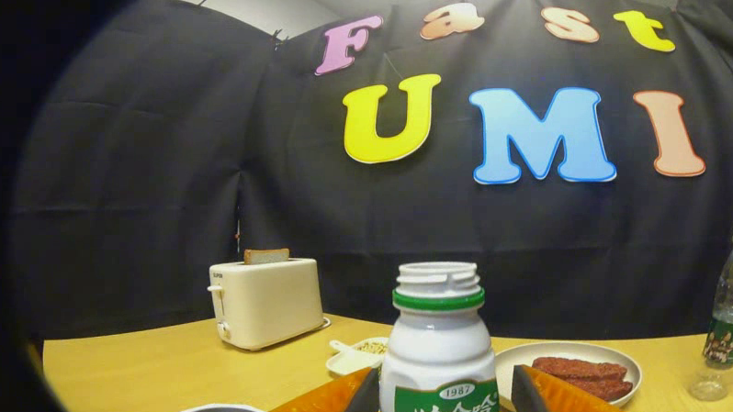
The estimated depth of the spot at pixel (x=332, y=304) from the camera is 84.6 centimetres.
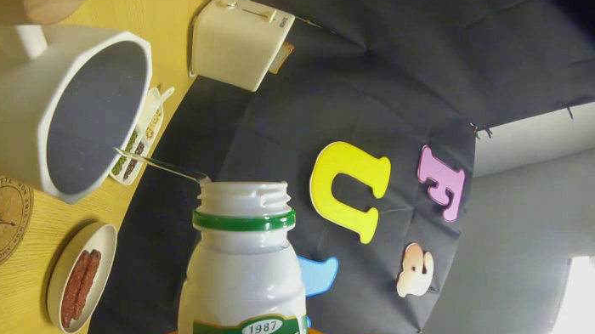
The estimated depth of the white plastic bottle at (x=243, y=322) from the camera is 7.8 centimetres.
